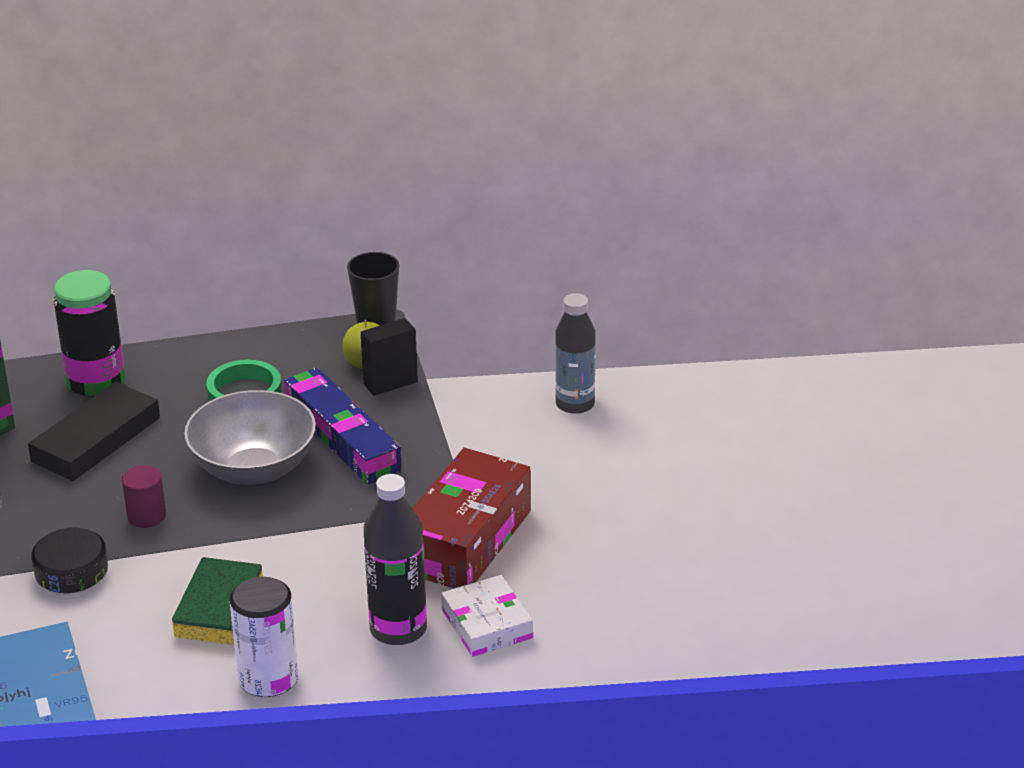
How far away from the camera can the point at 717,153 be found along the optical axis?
10.603 ft

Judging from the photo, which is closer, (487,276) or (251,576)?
(251,576)

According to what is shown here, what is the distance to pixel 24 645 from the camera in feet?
8.375

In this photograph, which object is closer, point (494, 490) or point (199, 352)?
point (494, 490)

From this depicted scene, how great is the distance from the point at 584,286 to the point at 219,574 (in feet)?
3.014

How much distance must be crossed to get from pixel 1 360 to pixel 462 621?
2.317 feet

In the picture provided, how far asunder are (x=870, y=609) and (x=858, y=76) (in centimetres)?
89.9

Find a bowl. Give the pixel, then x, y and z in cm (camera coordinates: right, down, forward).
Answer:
(250, 436), at (-32.6, 6.5, 286.1)

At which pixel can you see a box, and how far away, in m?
[94, 431], 2.840 m

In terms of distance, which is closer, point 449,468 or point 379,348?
point 449,468

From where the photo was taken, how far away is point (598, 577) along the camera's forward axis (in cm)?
265.0

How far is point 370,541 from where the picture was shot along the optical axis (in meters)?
2.486

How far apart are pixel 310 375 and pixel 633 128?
615 millimetres

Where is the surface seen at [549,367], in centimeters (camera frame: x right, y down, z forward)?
(5.6, -2.5, 342.0)

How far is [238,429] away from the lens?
2.861m

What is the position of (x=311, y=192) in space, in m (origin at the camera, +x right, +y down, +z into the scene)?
(-0.281, -0.268, 3.210)

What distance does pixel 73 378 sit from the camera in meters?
2.935

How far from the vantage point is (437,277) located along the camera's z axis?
3310 mm

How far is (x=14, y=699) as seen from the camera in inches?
97.71
